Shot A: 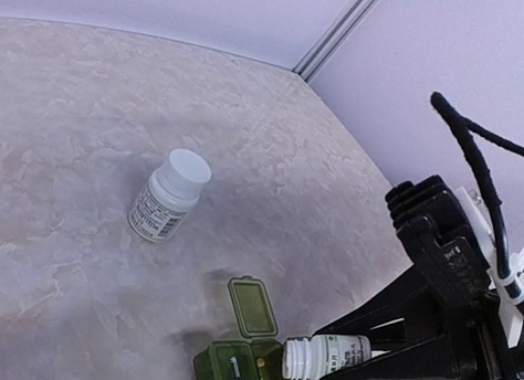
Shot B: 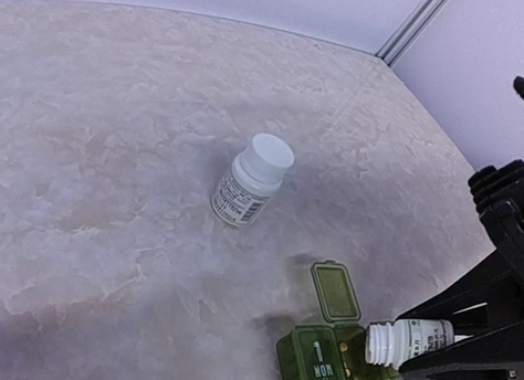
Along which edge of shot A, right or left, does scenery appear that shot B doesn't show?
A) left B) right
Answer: B)
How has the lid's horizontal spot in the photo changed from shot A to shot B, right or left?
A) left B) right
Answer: B)
